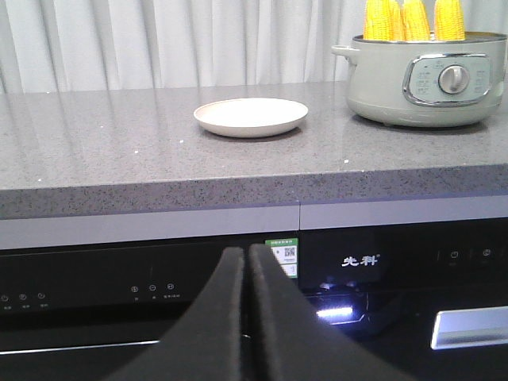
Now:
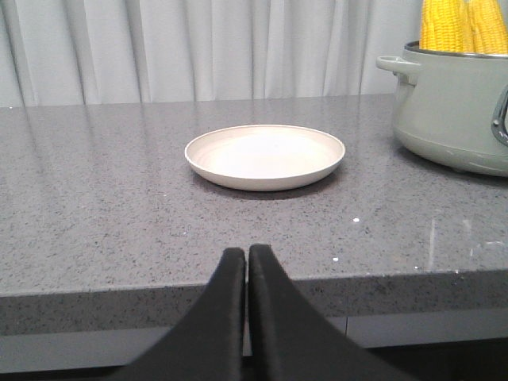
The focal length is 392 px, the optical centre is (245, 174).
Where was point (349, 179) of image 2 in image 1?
[310, 131]
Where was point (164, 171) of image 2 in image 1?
[179, 129]
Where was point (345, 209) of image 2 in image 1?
[303, 146]
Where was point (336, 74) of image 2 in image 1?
[314, 64]
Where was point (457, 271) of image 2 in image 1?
[363, 171]
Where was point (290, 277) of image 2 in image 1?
[262, 175]
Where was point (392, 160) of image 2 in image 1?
[344, 121]
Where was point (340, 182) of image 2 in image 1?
[303, 133]
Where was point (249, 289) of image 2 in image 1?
on the gripper
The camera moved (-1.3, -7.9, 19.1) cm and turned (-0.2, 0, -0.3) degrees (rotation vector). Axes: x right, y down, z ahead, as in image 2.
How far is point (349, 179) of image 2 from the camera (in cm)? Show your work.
Match in image 1: (310, 131)
Lens distortion: small
Without the rotation = (310, 131) rotated by (0.2, 0, 0.3) degrees = (310, 130)
Disparity in y = 130 − 179 = -49 px
Pixels from centre = 130 − 174 = -44 px
Depth = (focal length × move down − pixels from centre × move ahead) / disparity = (392 × (-7.9) − (-44) × 19.1) / (-49) = (-3096.8 − (-840.4)) / (-49) = -2256.4 / (-49) = 46.0 cm
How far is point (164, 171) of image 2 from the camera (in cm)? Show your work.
Match in image 1: (179, 129)
Lens distortion: small
Without the rotation = (179, 129) rotated by (0.2, 0, 0.3) degrees = (179, 127)
Disparity in y = 127 − 171 = -44 px
Pixels from centre = 127 − 174 = -47 px
Depth = (focal length × move down − pixels from centre × move ahead) / disparity = (392 × (-7.9) − (-47) × 19.1) / (-44) = (-3096.8 − (-897.7)) / (-44) = -2199.1 / (-44) = 50.0 cm
